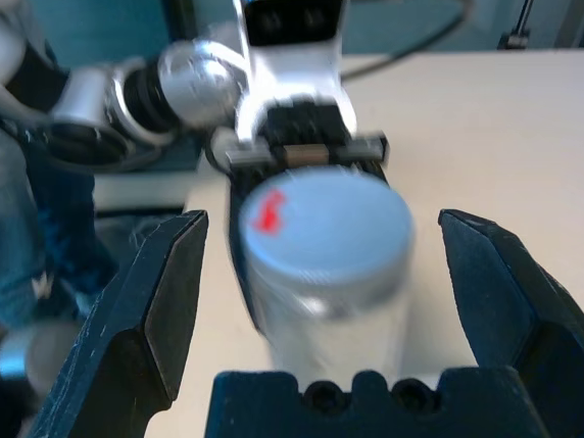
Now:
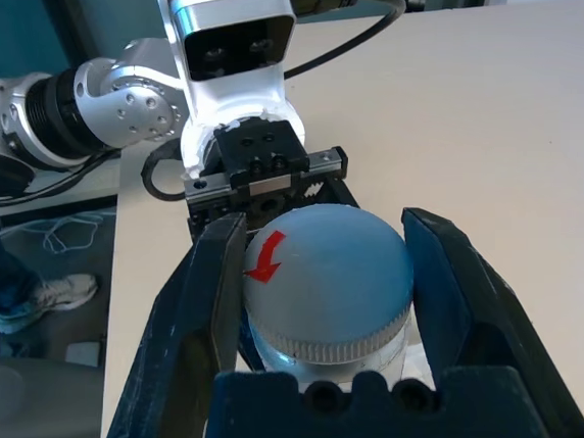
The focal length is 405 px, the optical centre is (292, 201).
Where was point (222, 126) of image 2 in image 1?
[275, 100]
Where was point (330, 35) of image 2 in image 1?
[419, 66]
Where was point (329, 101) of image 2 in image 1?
[407, 125]
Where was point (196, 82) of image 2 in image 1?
[255, 52]
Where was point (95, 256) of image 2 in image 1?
hidden
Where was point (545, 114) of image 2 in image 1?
out of view
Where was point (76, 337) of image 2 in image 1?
hidden
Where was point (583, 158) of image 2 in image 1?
out of view
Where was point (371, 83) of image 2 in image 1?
[454, 112]
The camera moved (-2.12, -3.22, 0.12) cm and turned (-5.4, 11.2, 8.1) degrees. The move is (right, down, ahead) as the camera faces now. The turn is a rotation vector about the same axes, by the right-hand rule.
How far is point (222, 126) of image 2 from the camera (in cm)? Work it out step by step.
Match in image 1: (275, 100)
Lens distortion: small
With the camera's turn undone = (275, 100) rotated by (5.4, -11.2, -8.1) degrees = (175, 64)
Parallax in y = 64 - 126 = -62 px
Pixels from centre = 64 - 201 = -137 px
Depth = (focal length × move down - pixels from centre × move ahead) / parallax = (405 × (-3.22) - (-137) × 0.12) / (-62) = (-1304.1 - (-16.44)) / (-62) = -1287.66 / (-62) = 20.8 cm
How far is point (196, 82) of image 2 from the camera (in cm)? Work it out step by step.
Match in image 1: (255, 52)
Lens distortion: small
With the camera's turn undone = (255, 52) rotated by (5.4, -11.2, -8.1) degrees = (144, 12)
Parallax in y = 12 - 82 = -70 px
Pixels from centre = 12 - 201 = -189 px
Depth = (focal length × move down - pixels from centre × move ahead) / parallax = (405 × (-3.22) - (-189) × 0.12) / (-70) = (-1304.1 - (-22.68)) / (-70) = -1281.42 / (-70) = 18.3 cm
